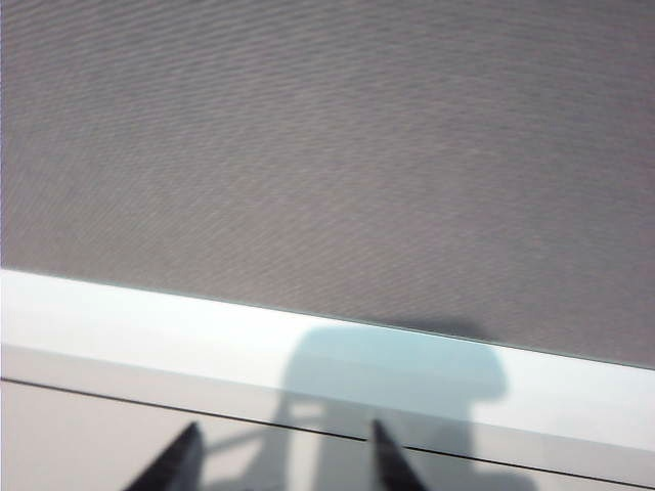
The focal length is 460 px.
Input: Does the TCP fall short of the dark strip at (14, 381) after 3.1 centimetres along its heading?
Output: Yes
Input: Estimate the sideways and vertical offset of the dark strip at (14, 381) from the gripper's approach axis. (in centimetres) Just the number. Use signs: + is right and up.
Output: -11.9, -6.2
